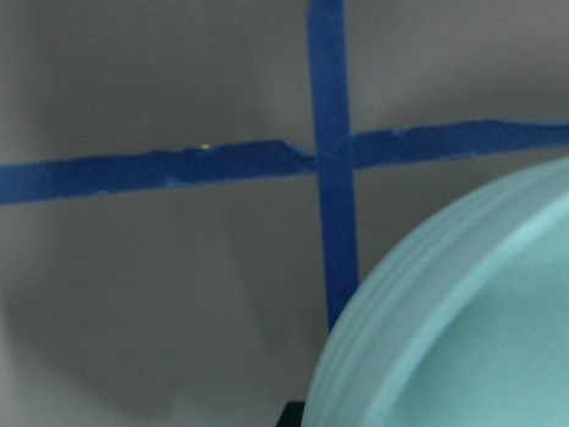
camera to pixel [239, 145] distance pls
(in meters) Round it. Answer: Approx. 0.16 meters.
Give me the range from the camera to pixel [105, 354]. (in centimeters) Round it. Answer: Approx. 17 centimeters.
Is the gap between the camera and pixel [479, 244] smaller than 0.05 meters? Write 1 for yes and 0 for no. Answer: 0
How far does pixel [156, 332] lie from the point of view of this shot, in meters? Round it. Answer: Approx. 0.17 meters.
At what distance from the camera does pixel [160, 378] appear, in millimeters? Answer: Approx. 172 millimeters.
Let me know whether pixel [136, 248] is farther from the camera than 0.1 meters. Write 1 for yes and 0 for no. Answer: 1
